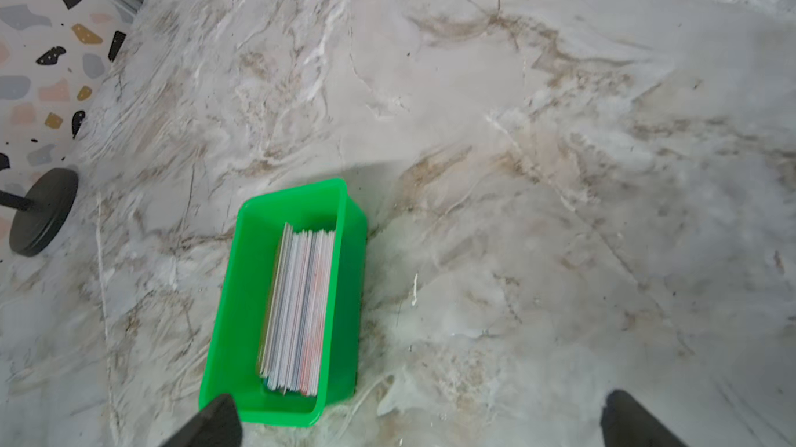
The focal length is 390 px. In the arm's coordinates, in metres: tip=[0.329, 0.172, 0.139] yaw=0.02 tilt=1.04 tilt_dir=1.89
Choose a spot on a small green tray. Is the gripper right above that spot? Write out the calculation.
Small green tray: pixel (316, 206)
Where the gripper would land: (534, 420)
Gap right in the image ≈ -0.127 m
Gap up in the image ≈ 0.121 m
Image right, in the arm's axes = (cos(yaw), sin(yaw)) = (cos(0.02), sin(0.02)) = (1.000, 0.020)
Image up, in the arm's axes = (-sin(yaw), cos(yaw)) = (-0.020, 1.000)
Move = gap right · image right + gap up · image up = -0.127 · (1.000, 0.020) + 0.121 · (-0.020, 1.000) = (-0.129, 0.118) m
Target = tip + move = (0.329, 0.172) + (-0.129, 0.118) = (0.200, 0.290) m
Length of the move = √((-0.129)² + 0.118²) = 0.175 m
Lined up (within 0.02 m)? 0.175 ≥ 0.02, so no
